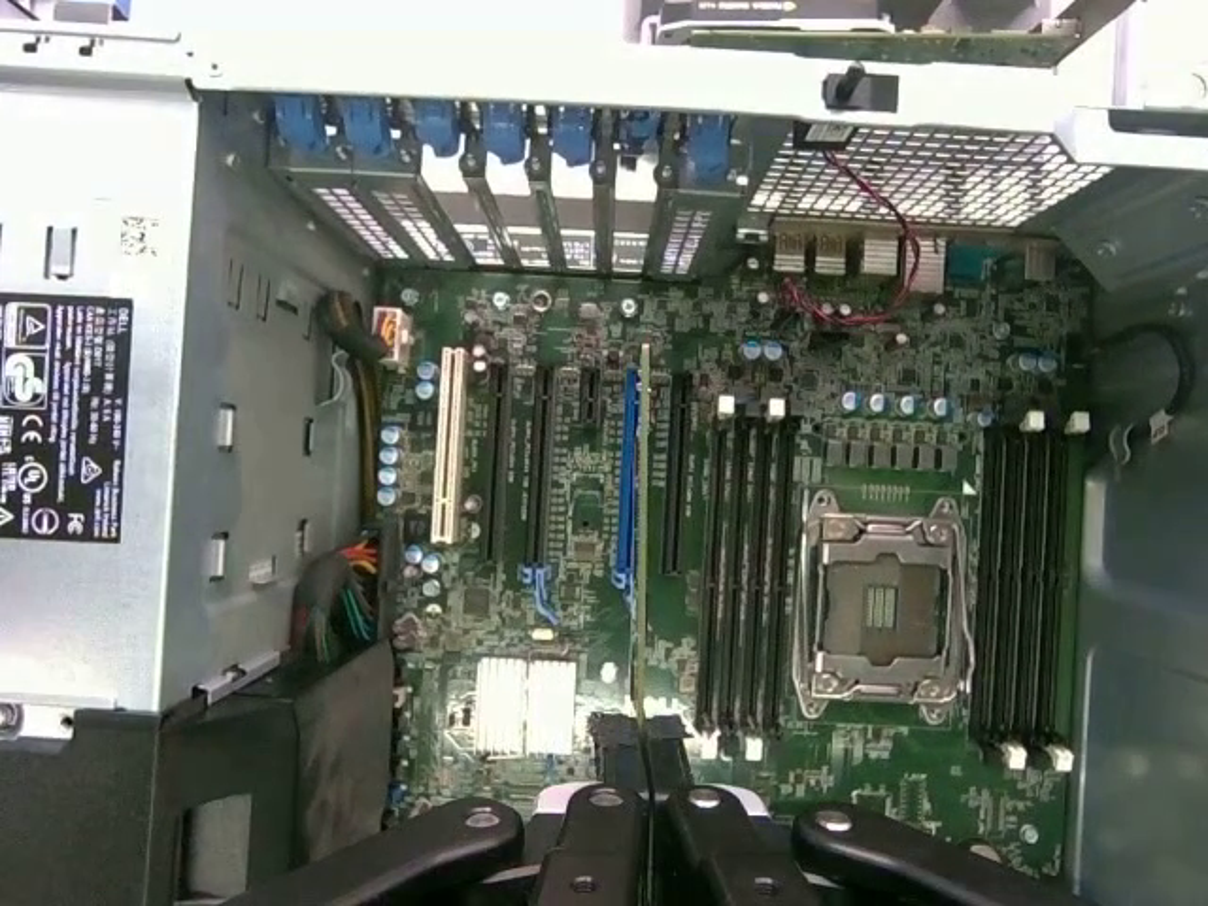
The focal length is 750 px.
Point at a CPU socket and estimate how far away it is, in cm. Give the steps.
Position in the image: (882, 614)
Edge pixels: (880, 701), (886, 516)
Apparent size = √((886 − 880)² + (701 − 516)²) = 185 px
Physical size ≈ 8.3 cm
Distance = focal length × physical size ÷ apparent size = 750 × 8.3 ÷ 185 = 33.6 cm
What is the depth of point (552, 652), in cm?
33.8
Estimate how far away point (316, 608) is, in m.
0.270
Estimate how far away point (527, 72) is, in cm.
19.0
